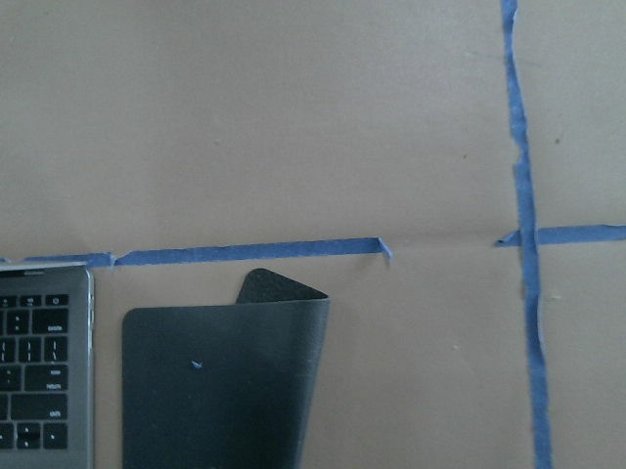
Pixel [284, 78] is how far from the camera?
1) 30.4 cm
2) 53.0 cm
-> 1
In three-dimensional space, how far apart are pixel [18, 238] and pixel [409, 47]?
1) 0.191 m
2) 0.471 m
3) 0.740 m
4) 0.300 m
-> 4
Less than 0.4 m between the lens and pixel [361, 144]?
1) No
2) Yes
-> 2
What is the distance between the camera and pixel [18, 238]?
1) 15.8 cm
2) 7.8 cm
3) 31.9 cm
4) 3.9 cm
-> 3
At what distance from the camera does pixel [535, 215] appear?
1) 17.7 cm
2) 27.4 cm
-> 2
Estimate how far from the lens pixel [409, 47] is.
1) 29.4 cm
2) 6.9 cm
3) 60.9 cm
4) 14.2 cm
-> 1
